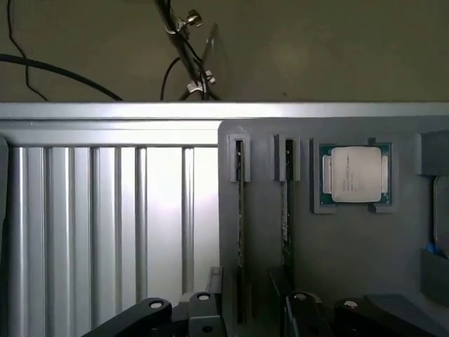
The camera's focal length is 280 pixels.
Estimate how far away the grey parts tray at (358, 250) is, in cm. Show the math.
Actual size ≈ 16.9 cm
Edges: (220, 227), (432, 224)
Size in pixels = sqrt((432 - 220)^2 + (227 - 224)^2) = 212 px
Depth = focal length * actual size / size in pixels = 280 * 16.9 / 212 = 22.3 cm
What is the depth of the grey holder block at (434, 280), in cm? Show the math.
Actual size ≈ 3.5 cm
Edges: (434, 254), (434, 301)
Size in pixels = 301 - 254 = 47 px
Depth = focal length * actual size / size in pixels = 280 * 3.5 / 47 = 20.9 cm
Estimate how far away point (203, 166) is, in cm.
23.3
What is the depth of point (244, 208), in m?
0.219
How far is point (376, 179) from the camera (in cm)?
20.5
